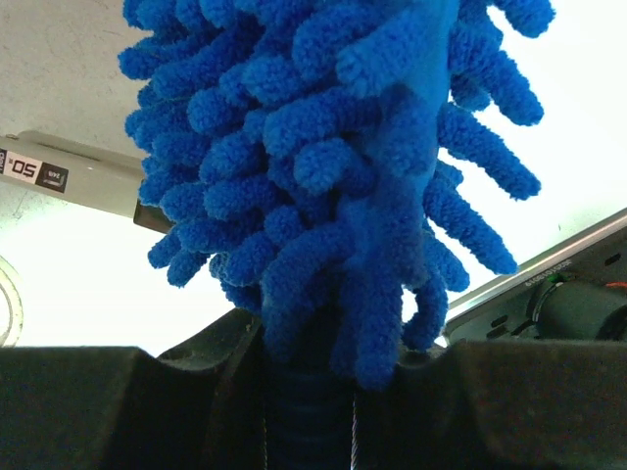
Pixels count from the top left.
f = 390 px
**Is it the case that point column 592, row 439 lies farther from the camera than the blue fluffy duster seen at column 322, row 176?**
nope

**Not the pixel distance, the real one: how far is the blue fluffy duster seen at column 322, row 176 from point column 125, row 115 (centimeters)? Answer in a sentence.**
The direct distance between the blue fluffy duster seen at column 322, row 176 and point column 125, row 115 works out to 21.6 cm.

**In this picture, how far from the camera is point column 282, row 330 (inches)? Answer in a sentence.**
Point column 282, row 330 sits 3.1 in from the camera.

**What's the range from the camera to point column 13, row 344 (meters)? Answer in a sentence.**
From where the picture was taken, point column 13, row 344 is about 0.250 m away.

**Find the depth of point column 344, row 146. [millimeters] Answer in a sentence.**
The distance from the camera to point column 344, row 146 is 69 mm.

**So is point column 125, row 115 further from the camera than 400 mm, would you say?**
nope

